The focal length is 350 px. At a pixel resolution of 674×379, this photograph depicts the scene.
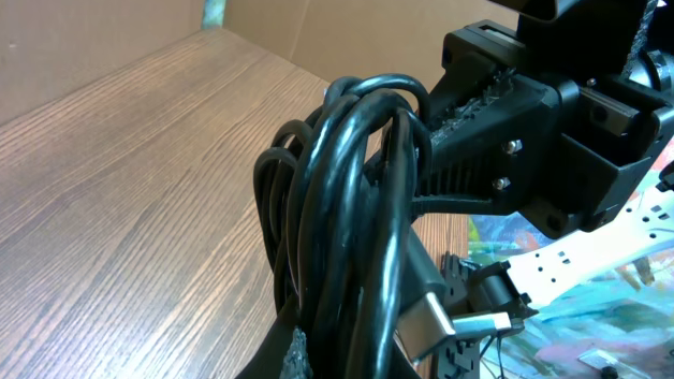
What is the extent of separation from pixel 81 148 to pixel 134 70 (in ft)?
0.804

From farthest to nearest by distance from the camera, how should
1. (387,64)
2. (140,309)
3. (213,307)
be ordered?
(387,64) > (213,307) > (140,309)

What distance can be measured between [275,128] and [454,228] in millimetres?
445

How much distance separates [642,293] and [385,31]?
116.3 cm

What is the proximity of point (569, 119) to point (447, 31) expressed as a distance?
770mm

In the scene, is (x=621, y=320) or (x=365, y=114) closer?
(x=365, y=114)

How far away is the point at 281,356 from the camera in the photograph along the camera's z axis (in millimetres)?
61

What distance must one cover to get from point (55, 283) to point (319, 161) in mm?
485

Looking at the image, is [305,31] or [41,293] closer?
[41,293]

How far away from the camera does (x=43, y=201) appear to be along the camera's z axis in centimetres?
47.2

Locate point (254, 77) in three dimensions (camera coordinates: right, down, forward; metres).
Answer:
(-0.201, -0.273, 0.852)

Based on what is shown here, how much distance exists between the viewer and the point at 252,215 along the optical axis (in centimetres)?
58.5

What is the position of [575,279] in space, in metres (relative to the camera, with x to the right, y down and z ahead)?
(0.284, 0.107, 0.411)

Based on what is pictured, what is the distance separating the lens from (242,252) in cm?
53.2

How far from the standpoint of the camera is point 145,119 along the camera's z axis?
636 millimetres

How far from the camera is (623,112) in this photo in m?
0.122

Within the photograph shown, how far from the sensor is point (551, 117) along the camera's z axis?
12.9 centimetres

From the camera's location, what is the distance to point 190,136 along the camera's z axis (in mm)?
648

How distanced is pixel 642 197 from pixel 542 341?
4.240ft

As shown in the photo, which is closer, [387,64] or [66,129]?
[66,129]

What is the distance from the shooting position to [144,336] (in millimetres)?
412

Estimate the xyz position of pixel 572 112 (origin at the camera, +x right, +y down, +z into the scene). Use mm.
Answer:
(91, -30, 134)

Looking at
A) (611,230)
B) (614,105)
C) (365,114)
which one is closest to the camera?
(365,114)
